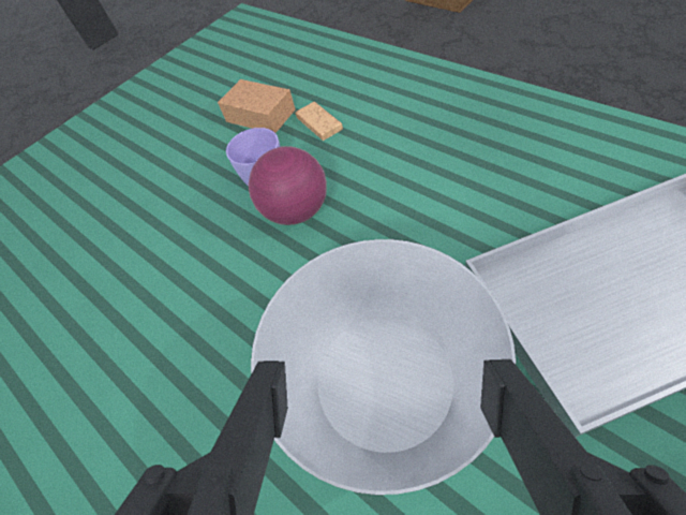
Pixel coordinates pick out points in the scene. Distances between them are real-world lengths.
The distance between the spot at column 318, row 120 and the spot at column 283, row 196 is 151 millimetres.
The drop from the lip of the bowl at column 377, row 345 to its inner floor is 60 millimetres.
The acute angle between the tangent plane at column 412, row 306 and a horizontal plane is 62°.
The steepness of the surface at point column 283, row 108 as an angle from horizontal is 90°.
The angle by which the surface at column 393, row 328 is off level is 0°.
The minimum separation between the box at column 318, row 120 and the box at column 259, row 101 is 9 millimetres.
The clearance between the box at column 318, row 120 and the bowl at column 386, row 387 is 196 millimetres.
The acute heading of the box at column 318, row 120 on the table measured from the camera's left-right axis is 55°.
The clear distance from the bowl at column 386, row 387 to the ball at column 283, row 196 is 77 millimetres.
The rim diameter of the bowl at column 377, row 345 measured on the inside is 141 millimetres.
